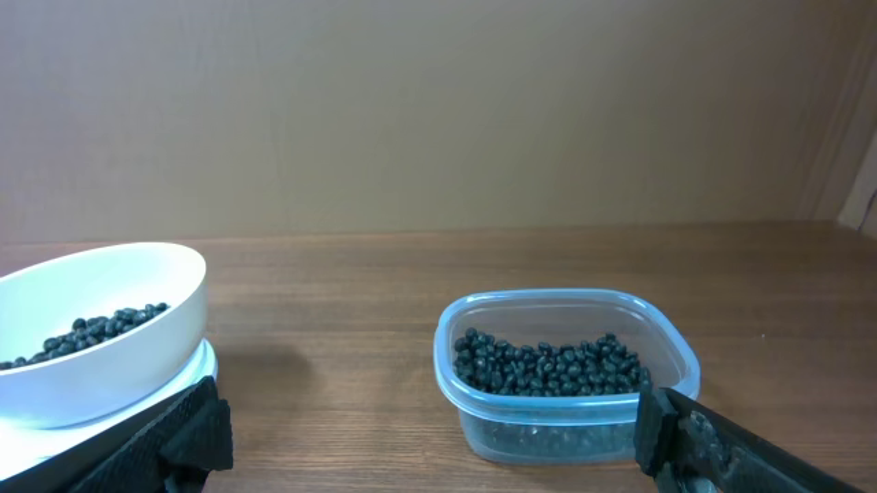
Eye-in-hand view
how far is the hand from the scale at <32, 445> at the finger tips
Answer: About 31.7 cm from the scale at <32, 445>.
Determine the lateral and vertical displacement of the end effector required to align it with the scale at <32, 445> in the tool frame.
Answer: It's 24.9 cm left and 15.4 cm down.
